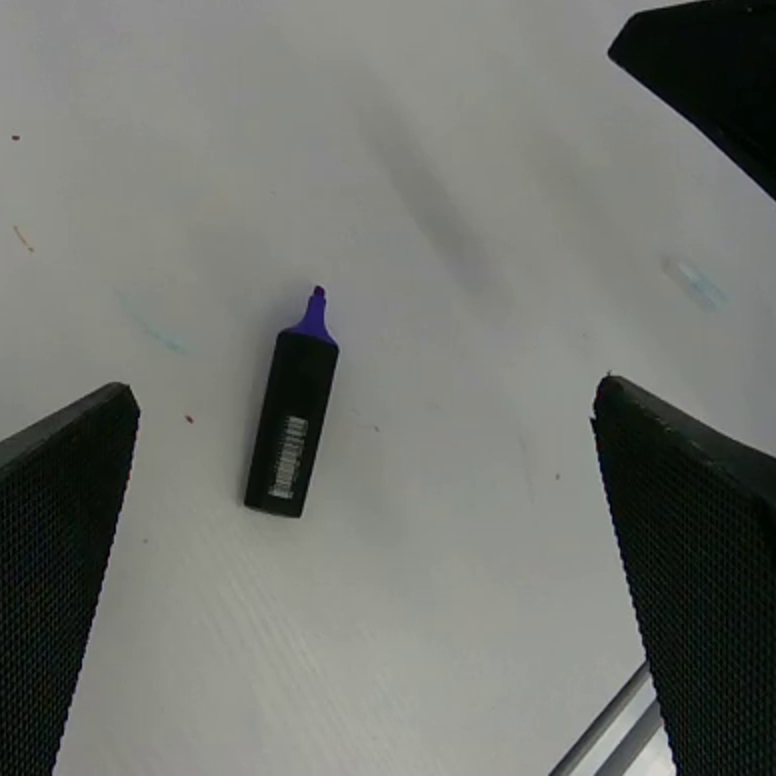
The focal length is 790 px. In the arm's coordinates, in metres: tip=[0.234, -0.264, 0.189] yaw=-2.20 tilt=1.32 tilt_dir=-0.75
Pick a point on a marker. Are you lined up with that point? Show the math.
Marker: pixel (305, 361)
Spot straight below the gripper: (174, 522)
Error right in the picture ≈ 0.045 m
Error up in the picture ≈ 0.066 m
Picture right, in the arm's axes = (cos(yaw), sin(yaw)) = (cos(-2.20), sin(-2.20)) = (-0.589, -0.808)
Picture up, in the arm's axes = (-sin(yaw), cos(yaw)) = (0.808, -0.589)
Move = error right * picture right + error up * picture up = 0.045 * (-0.589, -0.808) + 0.066 * (0.808, -0.589) = (0.027, -0.075) m
New position = tip + move = (0.234, -0.264) + (0.027, -0.075) = (0.261, -0.339) m
Length of the move = sqrt(0.027^2 + (-0.075)^2) = 0.080 m
Lined up (within 0.02 m)? 0.080 >= 0.02, so no
